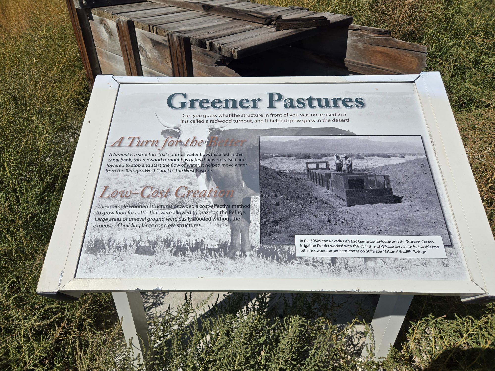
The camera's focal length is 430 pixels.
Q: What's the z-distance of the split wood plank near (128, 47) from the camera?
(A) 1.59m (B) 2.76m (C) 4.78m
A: (B)
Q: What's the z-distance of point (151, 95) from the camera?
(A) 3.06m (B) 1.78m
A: (B)
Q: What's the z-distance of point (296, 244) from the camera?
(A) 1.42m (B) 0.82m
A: (A)
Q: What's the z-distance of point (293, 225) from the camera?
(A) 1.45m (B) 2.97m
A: (A)
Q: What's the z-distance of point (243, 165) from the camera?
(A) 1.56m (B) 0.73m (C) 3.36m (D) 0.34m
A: (A)
